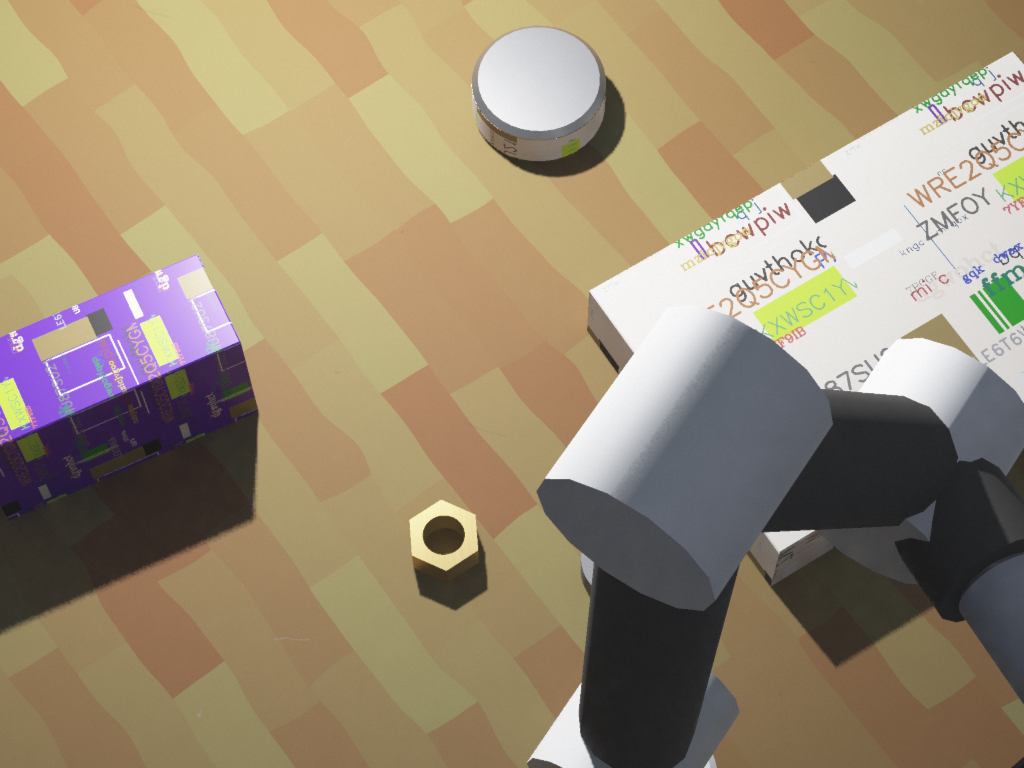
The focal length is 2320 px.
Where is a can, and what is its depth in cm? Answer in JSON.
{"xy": [538, 93], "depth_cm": 145.7}
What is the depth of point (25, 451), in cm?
130.9
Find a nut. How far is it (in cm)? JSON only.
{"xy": [437, 521], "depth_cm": 135.9}
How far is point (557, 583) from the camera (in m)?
1.355
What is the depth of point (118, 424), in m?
1.333
